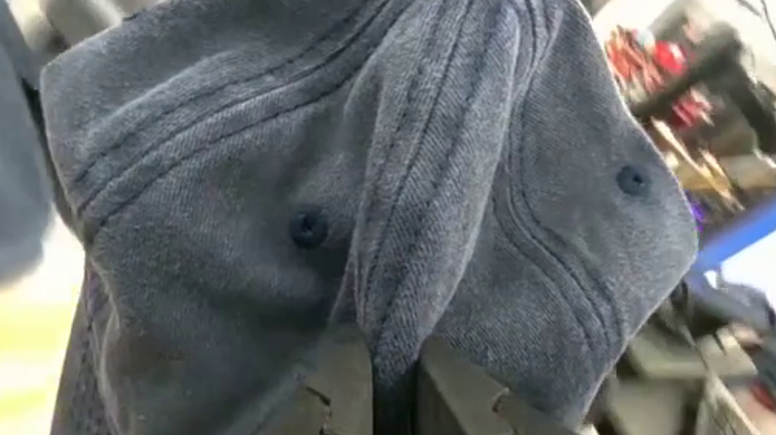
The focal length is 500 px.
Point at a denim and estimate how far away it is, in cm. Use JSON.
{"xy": [394, 109], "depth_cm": 10.5}
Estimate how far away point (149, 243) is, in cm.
10.9
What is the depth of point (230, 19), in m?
0.12
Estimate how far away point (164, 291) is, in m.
0.11
